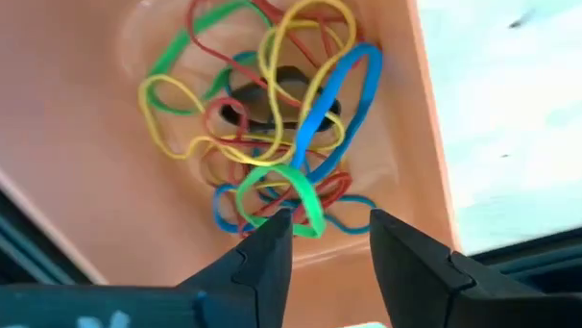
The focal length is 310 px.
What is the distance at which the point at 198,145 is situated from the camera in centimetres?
17.3

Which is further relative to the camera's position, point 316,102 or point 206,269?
point 316,102

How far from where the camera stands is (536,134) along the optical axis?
0.168 meters

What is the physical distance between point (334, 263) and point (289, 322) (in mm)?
47

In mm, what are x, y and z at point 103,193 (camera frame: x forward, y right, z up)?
(128, -78, -12)

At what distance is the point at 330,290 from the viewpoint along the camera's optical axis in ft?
0.622

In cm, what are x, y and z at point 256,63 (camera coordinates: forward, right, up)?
(15.1, -1.7, 4.9)

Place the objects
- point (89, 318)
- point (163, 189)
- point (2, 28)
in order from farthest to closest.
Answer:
point (163, 189) > point (2, 28) > point (89, 318)

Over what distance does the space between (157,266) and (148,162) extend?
2.03 inches

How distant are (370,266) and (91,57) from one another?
0.184 meters

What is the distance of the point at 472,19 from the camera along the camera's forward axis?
0.143m

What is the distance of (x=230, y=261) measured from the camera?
0.068 metres

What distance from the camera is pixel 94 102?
13.4cm

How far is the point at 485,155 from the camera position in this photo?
0.575ft

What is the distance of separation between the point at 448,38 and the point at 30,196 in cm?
18.3

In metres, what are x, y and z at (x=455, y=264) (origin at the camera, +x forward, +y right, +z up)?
(0.065, 0.035, -0.021)

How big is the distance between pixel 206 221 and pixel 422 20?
15.6 centimetres

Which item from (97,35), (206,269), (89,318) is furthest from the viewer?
(97,35)

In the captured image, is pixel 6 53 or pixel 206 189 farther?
pixel 206 189

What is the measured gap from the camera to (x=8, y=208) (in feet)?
0.633

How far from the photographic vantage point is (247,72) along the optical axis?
148 millimetres

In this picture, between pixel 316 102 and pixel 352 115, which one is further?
pixel 352 115

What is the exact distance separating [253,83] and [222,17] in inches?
1.27
